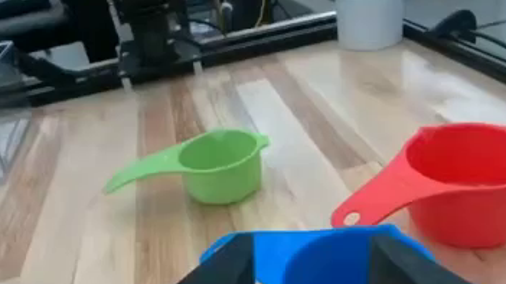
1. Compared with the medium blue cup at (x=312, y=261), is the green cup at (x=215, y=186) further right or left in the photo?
left
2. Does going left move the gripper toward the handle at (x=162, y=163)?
yes
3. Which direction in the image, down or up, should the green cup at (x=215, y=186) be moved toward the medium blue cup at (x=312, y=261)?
down
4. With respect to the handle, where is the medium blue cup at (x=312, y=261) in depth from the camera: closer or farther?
closer
